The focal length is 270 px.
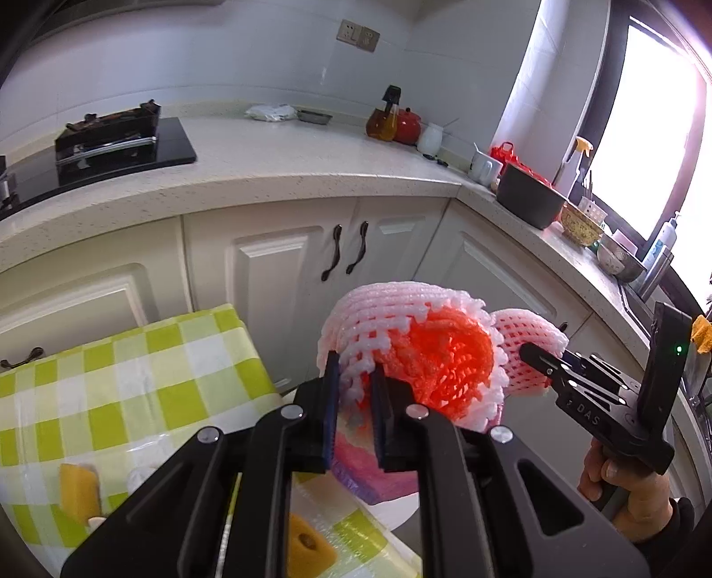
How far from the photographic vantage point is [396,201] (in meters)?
0.530

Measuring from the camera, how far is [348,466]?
0.272 m

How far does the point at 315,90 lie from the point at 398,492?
1.077m

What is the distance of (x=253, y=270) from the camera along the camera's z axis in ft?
1.407

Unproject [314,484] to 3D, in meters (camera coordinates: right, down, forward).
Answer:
(-0.043, 0.202, 0.237)

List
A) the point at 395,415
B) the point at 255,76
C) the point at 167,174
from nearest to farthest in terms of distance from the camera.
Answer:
1. the point at 395,415
2. the point at 167,174
3. the point at 255,76

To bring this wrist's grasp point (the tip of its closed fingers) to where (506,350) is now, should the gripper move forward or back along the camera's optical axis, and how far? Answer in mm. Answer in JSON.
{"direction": "forward", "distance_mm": 86}

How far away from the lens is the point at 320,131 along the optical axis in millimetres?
626

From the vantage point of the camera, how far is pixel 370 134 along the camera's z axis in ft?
2.451

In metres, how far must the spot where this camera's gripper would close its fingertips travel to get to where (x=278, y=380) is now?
0.660

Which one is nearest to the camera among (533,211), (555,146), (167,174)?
(167,174)

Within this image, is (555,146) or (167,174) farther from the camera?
(555,146)

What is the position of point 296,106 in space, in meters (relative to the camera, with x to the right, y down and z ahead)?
(-0.199, -0.635, 0.763)

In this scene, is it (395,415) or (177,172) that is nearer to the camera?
(395,415)

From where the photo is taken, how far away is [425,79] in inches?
30.32

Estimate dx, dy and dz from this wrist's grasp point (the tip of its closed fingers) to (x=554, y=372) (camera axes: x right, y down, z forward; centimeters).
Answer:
(16.1, 3.0, 4.2)

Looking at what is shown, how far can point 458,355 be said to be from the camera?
0.379ft

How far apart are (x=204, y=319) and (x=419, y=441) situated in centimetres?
37.8

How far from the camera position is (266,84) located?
25.55 inches

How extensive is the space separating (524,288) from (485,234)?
0.158 m

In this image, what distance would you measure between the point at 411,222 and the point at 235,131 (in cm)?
44.8

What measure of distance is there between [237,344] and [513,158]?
88.4 cm

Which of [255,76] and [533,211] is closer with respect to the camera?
[533,211]

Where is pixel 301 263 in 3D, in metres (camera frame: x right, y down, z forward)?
(-0.097, -0.053, 0.491)

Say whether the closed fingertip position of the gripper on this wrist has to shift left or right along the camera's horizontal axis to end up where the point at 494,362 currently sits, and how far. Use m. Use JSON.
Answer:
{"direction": "right", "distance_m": 0.067}

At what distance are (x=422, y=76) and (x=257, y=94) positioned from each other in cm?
60.4

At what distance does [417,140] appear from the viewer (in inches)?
32.27
